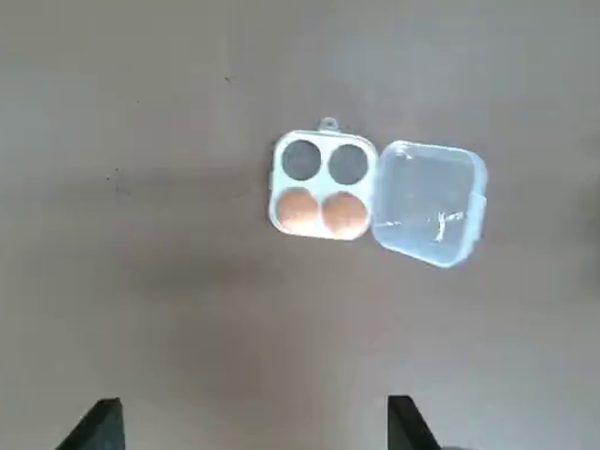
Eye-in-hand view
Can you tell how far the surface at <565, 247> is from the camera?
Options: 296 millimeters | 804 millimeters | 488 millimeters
488 millimeters
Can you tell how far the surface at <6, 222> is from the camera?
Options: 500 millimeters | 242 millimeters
500 millimeters
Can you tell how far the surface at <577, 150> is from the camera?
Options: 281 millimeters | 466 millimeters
466 millimeters
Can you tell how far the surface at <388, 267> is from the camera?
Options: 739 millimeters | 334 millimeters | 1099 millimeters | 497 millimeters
497 millimeters
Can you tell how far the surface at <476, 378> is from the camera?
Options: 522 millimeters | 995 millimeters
522 millimeters
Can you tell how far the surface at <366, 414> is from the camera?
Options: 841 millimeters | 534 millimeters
534 millimeters
